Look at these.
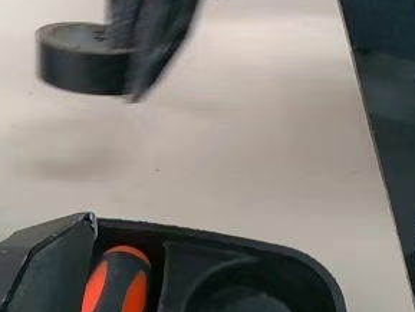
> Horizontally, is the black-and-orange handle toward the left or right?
Left.
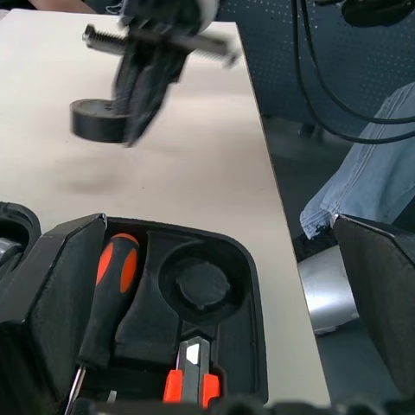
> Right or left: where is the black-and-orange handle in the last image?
Left.
